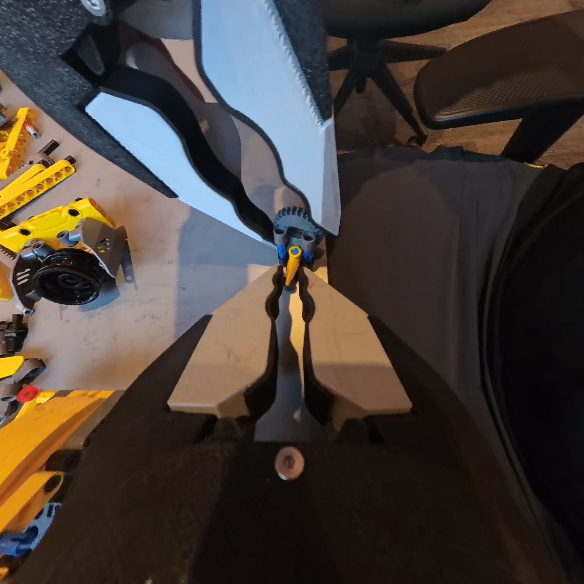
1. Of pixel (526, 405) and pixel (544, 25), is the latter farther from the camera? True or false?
True
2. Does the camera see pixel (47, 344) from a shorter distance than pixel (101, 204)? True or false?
True
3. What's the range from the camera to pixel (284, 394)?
0.140 meters
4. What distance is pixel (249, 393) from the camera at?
0.068 meters
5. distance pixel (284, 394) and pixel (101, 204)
0.195 meters
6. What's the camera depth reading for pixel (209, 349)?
0.080 meters
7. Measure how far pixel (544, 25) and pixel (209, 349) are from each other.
0.394 meters
